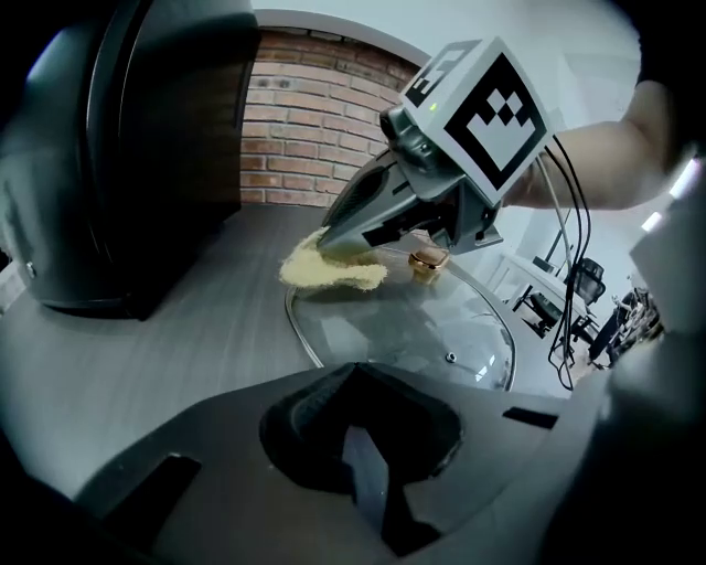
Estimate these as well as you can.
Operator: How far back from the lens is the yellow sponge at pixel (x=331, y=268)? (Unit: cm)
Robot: I'd say 14.4 cm.
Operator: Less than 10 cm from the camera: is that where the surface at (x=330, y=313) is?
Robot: no
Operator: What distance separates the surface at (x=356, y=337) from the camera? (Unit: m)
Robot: Roughly 0.152 m.
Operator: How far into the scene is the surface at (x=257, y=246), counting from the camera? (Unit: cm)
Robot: Close to 26.9 cm.
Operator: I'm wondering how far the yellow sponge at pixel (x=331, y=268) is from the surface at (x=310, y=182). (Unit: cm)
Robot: The distance is about 56.7 cm.
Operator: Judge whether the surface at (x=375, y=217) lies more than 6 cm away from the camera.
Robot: yes
